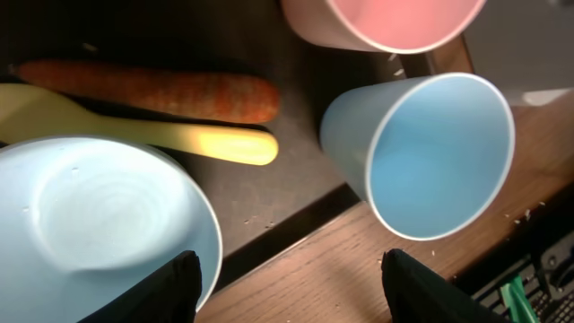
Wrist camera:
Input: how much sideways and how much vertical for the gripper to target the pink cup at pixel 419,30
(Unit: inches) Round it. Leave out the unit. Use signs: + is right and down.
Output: [2, -3]
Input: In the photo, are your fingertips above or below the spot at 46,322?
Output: above
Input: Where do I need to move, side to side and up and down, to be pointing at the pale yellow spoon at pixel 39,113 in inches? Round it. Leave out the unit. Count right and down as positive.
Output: [-5, -1]
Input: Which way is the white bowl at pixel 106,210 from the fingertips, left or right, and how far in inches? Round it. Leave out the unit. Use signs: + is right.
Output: -4
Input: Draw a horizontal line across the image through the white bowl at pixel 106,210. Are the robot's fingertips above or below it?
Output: below
